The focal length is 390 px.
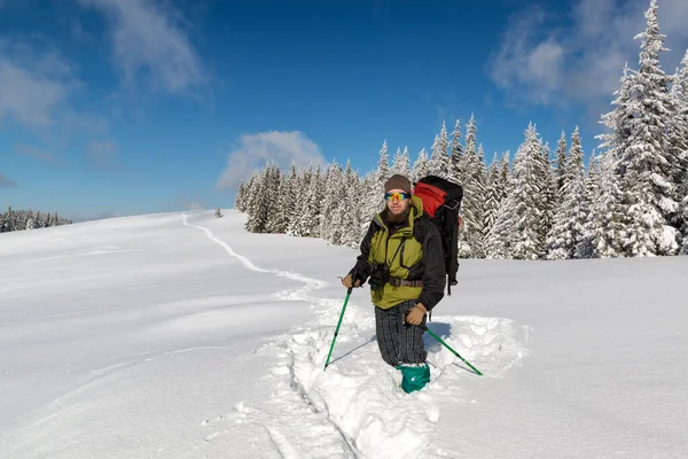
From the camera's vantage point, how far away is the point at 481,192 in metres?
38.2

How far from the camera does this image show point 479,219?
3653 cm

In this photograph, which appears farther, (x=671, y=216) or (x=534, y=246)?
(x=534, y=246)

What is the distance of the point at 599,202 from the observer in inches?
985

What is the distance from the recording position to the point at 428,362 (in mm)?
5238

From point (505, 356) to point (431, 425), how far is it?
2.07 m

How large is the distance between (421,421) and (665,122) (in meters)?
27.7

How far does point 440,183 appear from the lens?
4781 mm

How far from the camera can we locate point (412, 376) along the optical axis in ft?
13.9

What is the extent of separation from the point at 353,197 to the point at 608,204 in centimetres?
3813

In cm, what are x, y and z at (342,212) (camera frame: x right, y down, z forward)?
(-25, -246, 5844)

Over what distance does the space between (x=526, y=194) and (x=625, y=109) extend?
1083cm

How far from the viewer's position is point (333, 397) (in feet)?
14.1

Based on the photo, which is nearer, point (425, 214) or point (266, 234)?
point (425, 214)

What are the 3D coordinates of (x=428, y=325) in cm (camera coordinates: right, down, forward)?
(144, 163, 673)

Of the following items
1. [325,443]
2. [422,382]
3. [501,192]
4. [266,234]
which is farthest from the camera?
[266,234]

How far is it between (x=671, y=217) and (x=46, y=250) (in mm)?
55119

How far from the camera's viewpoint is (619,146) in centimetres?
2452

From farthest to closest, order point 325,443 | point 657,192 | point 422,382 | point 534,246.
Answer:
1. point 534,246
2. point 657,192
3. point 422,382
4. point 325,443

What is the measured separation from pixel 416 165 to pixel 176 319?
122 feet

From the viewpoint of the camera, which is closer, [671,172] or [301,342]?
[301,342]

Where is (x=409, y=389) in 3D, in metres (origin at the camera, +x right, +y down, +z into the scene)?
(0.70, 1.71, 4.22)

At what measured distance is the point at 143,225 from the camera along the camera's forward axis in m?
72.2
